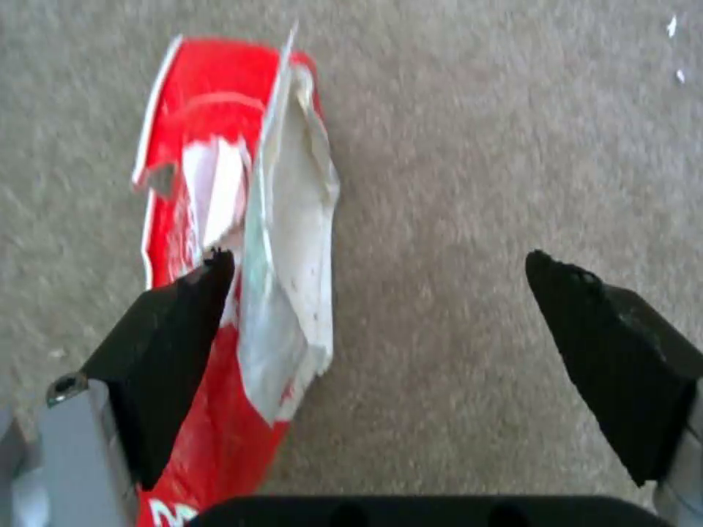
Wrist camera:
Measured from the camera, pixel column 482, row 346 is seventeen centimetres away.
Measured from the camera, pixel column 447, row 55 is twenty-one centimetres away.
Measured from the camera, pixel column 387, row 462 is sixteen centimetres away.
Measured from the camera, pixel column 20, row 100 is sixteen centimetres away.
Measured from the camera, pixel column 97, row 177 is sixteen centimetres away.
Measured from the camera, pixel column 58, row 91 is seventeen centimetres away.
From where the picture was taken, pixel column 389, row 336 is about seventeen centimetres away.
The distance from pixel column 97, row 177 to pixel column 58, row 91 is four centimetres.
